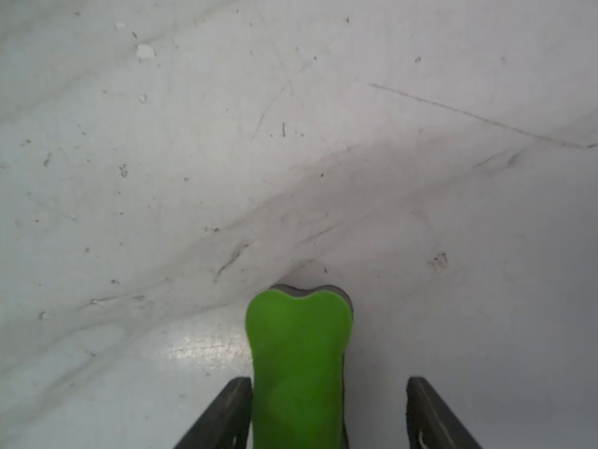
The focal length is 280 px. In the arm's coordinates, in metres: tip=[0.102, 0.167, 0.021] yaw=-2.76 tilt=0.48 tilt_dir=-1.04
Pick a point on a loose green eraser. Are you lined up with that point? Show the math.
Loose green eraser: pixel (299, 373)
Spot straight below the gripper: (330, 393)
Offset right in the picture ~ -0.010 m
Offset up in the picture ~ 0.010 m
Picture right, in the arm's axes = (cos(yaw), sin(yaw)) = (cos(-2.76), sin(-2.76)) = (-0.928, -0.372)
Picture up, in the arm's axes = (-sin(yaw), cos(yaw)) = (0.372, -0.928)
Move = offset right * picture right + offset up * picture up = -0.010 * (-0.928, -0.372) + 0.010 * (0.372, -0.928) = (0.013, -0.006) m
New position = tip + move = (0.102, 0.167) + (0.013, -0.006) = (0.115, 0.161) m
Length of the move = sqrt(0.013**2 + (-0.006)**2) = 0.014 m
Lined up (within 0.02 m)? 0.014 < 0.02, so yes
